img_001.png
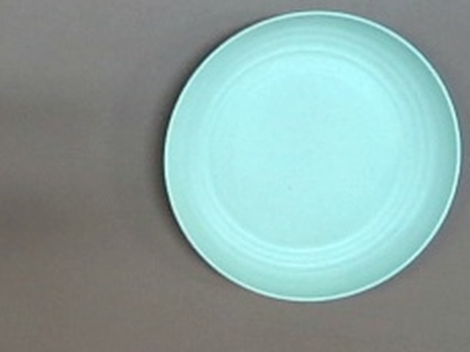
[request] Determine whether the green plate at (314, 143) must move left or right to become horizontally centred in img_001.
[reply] Left.
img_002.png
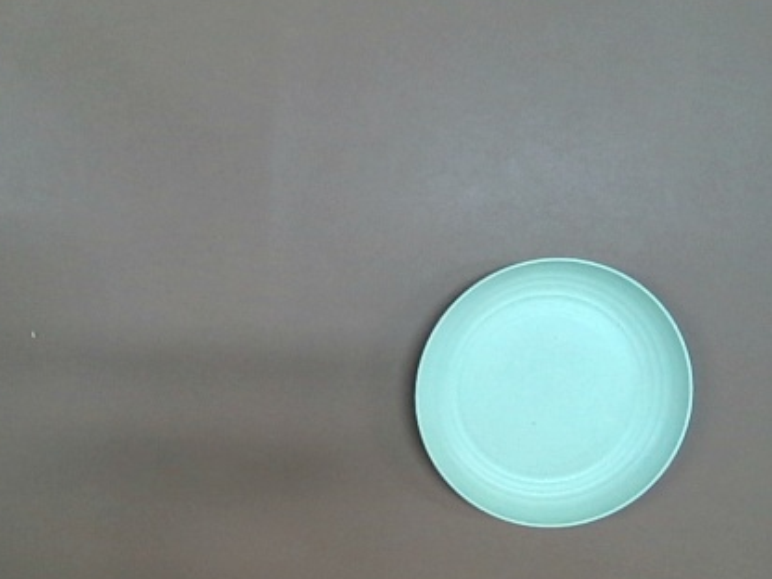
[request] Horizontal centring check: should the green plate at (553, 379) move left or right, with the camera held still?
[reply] Left.
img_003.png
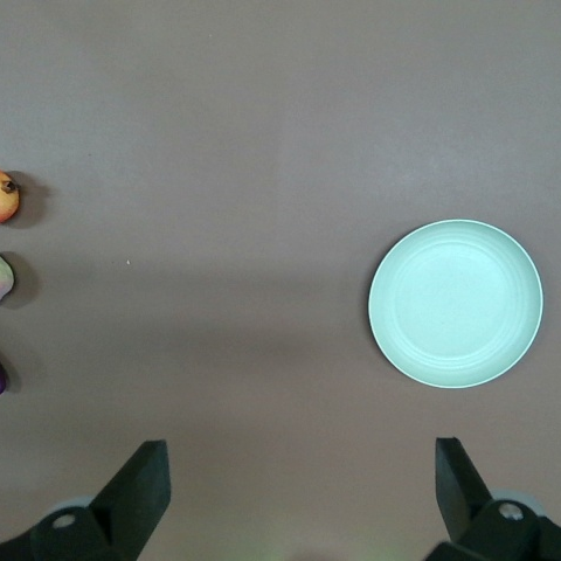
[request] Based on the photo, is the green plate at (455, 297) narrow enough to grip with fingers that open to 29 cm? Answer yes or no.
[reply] Yes.
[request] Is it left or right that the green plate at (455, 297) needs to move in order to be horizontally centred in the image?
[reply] Left.
